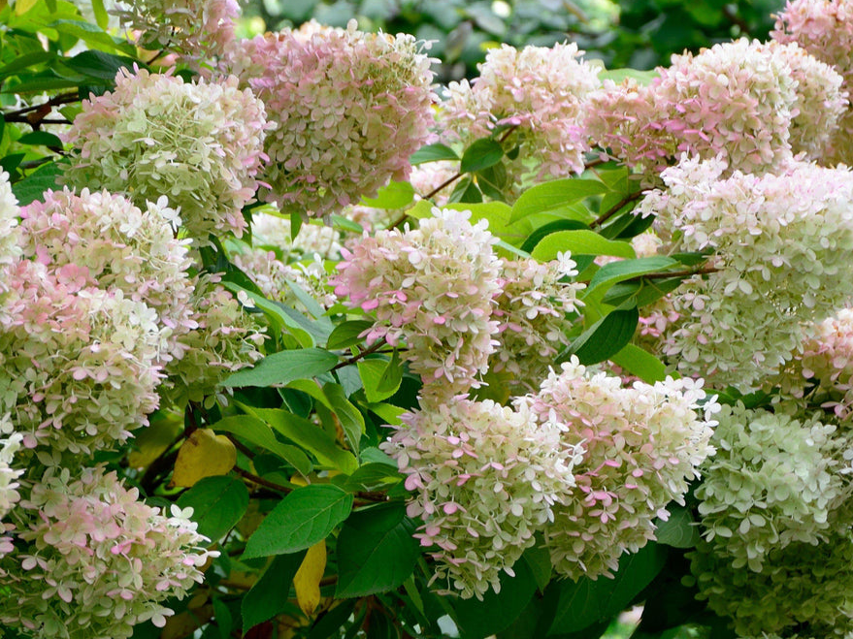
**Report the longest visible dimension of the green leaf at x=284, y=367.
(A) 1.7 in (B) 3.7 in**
B

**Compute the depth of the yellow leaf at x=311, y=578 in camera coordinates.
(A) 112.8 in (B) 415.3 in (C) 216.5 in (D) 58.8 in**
D

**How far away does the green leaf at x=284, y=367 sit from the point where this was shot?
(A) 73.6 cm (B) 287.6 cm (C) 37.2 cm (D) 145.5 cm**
D

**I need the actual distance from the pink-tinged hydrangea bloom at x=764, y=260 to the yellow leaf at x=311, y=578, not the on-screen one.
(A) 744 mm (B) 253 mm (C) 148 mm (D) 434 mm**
D

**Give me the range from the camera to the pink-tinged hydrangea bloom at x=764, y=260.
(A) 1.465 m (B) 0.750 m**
A

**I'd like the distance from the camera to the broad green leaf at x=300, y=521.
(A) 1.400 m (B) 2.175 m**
A

